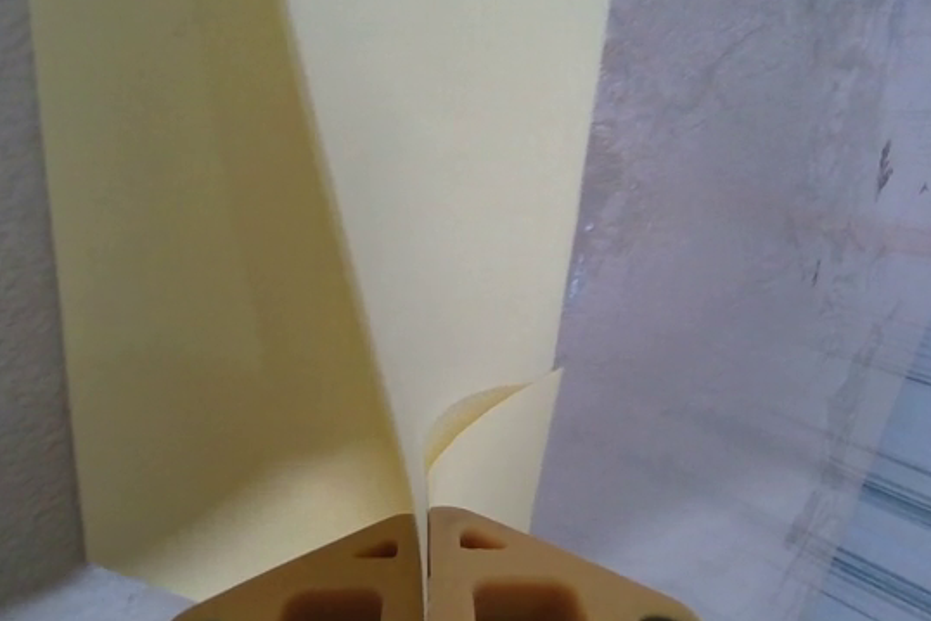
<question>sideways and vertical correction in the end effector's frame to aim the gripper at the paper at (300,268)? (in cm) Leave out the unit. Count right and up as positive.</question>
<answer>[-1.7, 3.4]</answer>
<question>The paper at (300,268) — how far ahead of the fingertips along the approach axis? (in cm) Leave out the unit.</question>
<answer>1.6</answer>
